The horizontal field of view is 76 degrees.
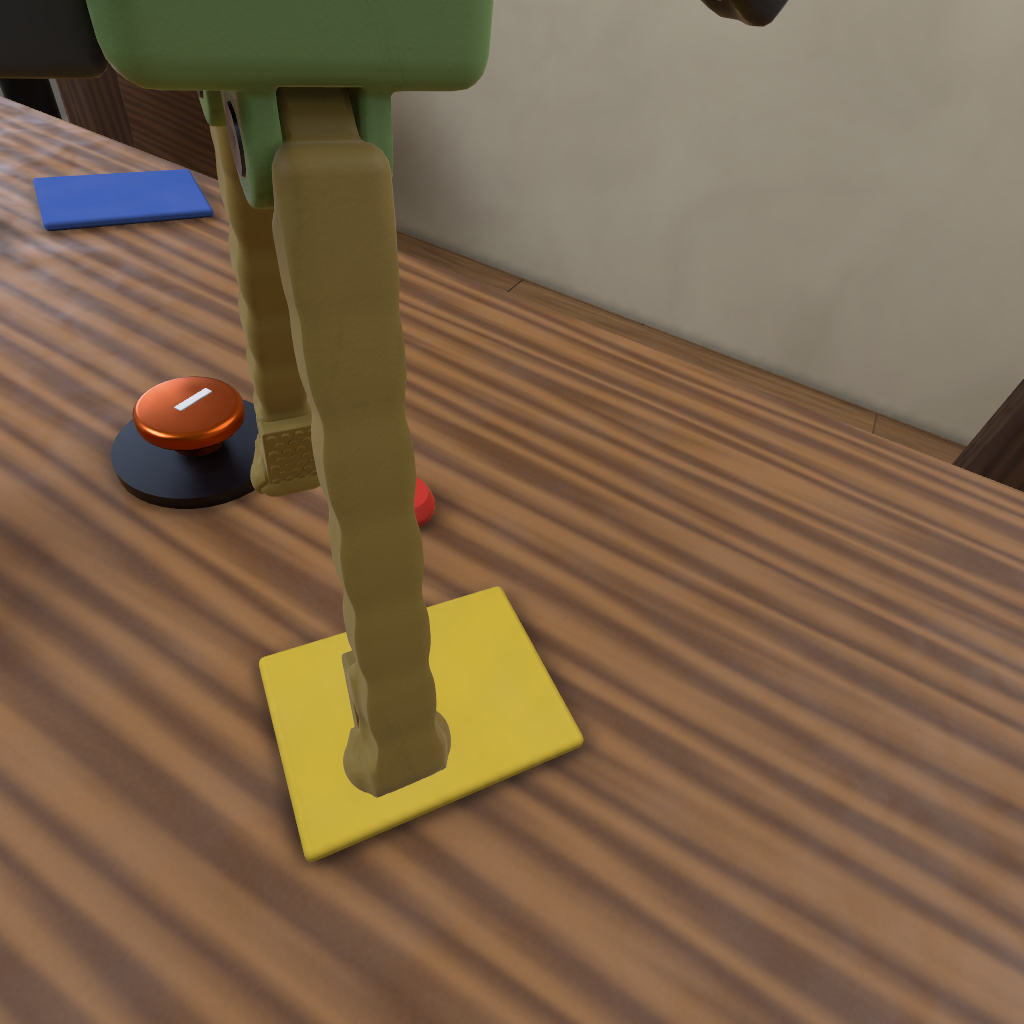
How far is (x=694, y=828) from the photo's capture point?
269 millimetres

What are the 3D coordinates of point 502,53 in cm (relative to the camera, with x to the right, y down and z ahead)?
(-2.7, -129.3, 183.2)

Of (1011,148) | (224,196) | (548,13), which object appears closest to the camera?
(224,196)

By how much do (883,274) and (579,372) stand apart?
1.63m

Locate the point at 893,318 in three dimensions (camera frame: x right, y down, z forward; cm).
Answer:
(103.9, -52.7, 177.0)

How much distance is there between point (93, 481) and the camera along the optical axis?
35.5cm

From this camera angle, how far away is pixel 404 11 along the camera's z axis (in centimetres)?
7.9

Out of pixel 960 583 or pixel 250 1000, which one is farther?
pixel 960 583

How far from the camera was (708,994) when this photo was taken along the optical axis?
0.755ft

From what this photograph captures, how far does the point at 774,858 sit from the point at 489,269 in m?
2.22

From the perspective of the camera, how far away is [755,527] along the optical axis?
397mm

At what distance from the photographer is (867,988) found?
0.780 ft

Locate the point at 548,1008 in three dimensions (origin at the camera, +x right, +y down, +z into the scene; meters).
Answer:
(0.012, 0.169, 0.221)

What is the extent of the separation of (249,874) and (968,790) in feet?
1.02

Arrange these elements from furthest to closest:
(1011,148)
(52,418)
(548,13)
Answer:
(548,13), (1011,148), (52,418)

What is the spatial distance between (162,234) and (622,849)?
580mm

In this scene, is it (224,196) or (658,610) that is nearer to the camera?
(224,196)

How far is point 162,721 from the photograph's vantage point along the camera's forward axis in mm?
271

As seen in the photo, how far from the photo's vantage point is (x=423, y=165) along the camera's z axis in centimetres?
215.5

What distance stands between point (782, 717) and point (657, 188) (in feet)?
6.15

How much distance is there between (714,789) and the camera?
0.923ft

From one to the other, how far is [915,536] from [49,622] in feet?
1.58

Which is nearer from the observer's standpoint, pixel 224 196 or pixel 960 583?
pixel 224 196
